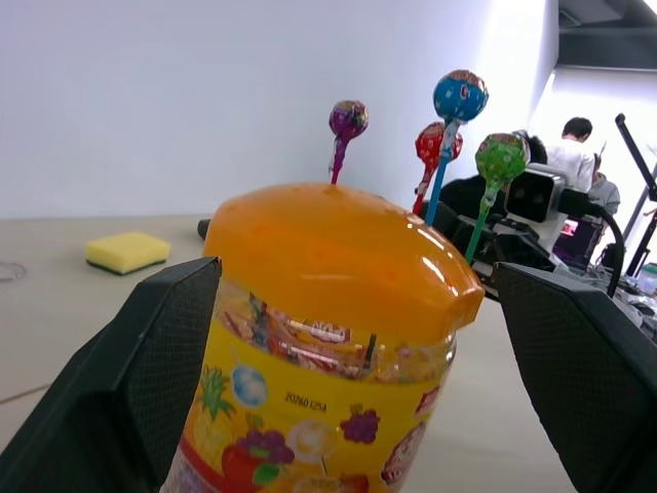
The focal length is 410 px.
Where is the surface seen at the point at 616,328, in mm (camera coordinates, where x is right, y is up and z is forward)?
(47, -13, 65)

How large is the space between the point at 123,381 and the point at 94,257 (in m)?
0.494

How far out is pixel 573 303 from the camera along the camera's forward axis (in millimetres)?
71

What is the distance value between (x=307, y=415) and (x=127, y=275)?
16.74 inches

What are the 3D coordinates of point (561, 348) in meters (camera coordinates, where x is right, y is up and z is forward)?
(0.042, -0.018, 0.072)

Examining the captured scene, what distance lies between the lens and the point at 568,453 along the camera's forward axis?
0.070 m

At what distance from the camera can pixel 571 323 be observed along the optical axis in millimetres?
70

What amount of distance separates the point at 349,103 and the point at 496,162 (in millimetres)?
106

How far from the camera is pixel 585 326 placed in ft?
0.221

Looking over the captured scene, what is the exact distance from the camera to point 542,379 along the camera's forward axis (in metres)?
0.077

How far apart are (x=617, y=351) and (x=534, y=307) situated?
2.1cm

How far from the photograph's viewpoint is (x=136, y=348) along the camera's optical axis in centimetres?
6.0

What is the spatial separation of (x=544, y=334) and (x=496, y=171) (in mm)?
169

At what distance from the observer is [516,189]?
31.6 cm

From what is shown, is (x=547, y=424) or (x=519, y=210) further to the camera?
(x=519, y=210)

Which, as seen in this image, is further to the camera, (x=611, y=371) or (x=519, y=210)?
(x=519, y=210)

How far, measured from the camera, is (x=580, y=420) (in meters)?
0.067

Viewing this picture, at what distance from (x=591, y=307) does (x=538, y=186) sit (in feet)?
0.885

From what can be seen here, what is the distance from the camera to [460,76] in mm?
199

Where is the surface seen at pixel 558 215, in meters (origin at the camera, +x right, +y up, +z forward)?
(0.178, 0.026, 0.311)
